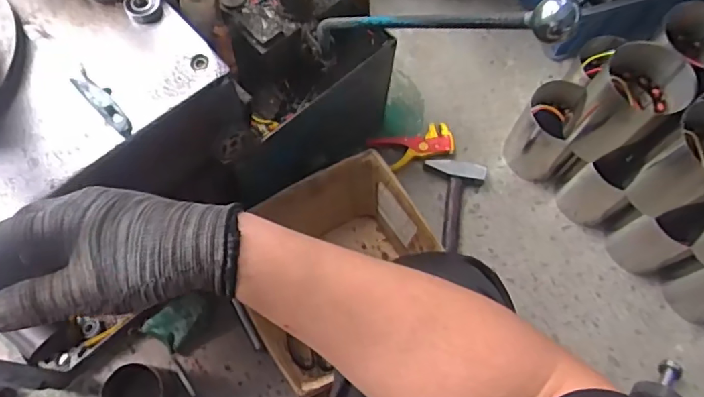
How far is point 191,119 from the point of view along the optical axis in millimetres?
590

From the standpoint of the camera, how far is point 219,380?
0.897 metres

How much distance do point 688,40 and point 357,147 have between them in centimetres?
57.1

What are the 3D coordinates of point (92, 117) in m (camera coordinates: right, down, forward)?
(-0.275, -0.086, 0.565)

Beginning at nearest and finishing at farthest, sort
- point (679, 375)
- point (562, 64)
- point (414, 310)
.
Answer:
point (414, 310), point (679, 375), point (562, 64)

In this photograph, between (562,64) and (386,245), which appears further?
(562,64)

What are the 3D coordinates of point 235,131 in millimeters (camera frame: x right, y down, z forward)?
(-146, -84, 668)

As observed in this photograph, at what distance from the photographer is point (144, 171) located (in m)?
0.576

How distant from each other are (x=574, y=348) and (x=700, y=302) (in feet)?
0.783

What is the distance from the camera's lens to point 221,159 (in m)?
0.675

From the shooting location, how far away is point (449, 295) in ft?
1.176

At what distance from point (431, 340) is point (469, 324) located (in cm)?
2.7

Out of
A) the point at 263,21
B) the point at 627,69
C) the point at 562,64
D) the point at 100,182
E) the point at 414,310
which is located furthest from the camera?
the point at 562,64

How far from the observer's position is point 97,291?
308 millimetres

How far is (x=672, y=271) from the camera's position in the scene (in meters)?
0.948

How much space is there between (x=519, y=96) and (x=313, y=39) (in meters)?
0.564

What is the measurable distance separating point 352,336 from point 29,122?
17.06 inches

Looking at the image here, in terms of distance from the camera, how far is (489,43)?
3.933 ft

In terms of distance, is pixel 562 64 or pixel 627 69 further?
pixel 562 64

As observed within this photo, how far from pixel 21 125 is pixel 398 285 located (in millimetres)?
450

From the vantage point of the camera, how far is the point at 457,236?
1004mm

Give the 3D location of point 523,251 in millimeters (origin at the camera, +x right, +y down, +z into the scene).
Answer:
(323, 100, 1009)

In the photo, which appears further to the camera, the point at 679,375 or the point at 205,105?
the point at 679,375
